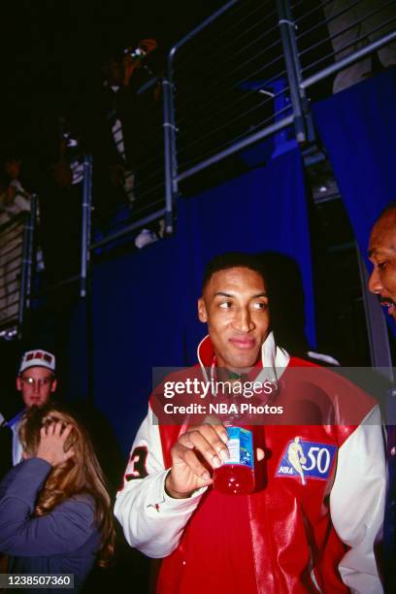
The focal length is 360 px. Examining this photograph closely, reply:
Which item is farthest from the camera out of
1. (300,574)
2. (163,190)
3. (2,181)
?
(2,181)

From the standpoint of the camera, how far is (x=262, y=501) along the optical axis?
132cm

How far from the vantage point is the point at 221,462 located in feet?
3.44

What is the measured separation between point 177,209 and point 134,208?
2.88 ft

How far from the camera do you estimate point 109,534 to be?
6.84 ft

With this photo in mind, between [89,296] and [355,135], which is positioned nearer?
[355,135]

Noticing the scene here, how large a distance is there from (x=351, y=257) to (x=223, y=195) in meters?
1.82

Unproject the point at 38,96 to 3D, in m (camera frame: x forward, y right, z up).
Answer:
(4.66, -2.04, 2.56)

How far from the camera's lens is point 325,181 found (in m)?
2.84

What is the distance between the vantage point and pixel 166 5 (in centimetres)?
340

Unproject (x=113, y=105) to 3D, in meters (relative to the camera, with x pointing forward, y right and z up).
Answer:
(4.05, -0.94, 2.13)

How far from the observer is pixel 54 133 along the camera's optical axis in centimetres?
465

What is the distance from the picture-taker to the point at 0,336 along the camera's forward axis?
4.93 m

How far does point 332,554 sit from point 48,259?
4136 mm

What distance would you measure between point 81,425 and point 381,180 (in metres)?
2.33

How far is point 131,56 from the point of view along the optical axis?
3771 millimetres

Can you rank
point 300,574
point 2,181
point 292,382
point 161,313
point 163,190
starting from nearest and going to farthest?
point 300,574 → point 292,382 → point 161,313 → point 163,190 → point 2,181

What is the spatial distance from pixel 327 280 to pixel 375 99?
1.32 m

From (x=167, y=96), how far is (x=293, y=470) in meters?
3.13

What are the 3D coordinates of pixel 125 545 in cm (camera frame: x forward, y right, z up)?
(290, -58, -198)

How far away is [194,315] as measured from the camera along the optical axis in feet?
8.52

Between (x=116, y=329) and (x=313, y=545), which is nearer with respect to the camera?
(x=313, y=545)

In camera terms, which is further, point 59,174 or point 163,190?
point 59,174
